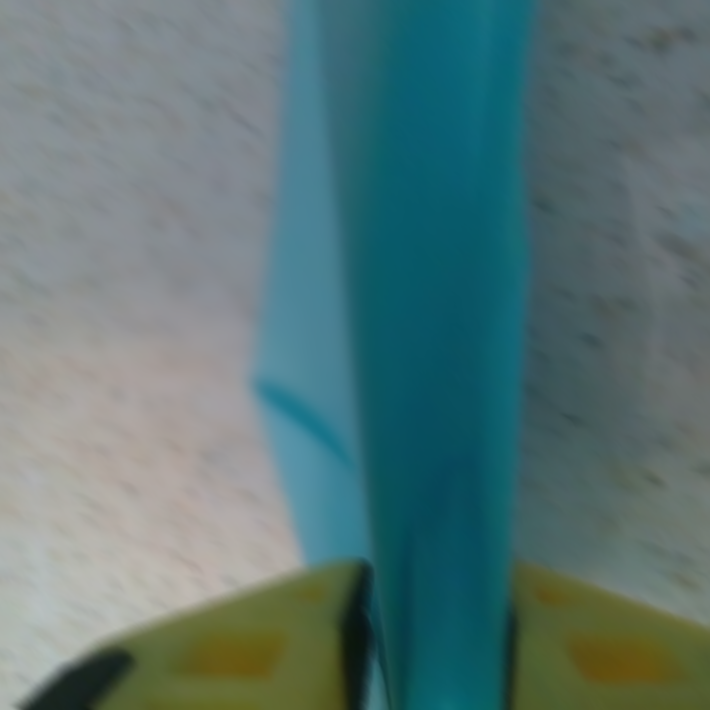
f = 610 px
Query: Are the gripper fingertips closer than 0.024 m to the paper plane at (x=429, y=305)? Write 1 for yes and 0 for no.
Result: 0
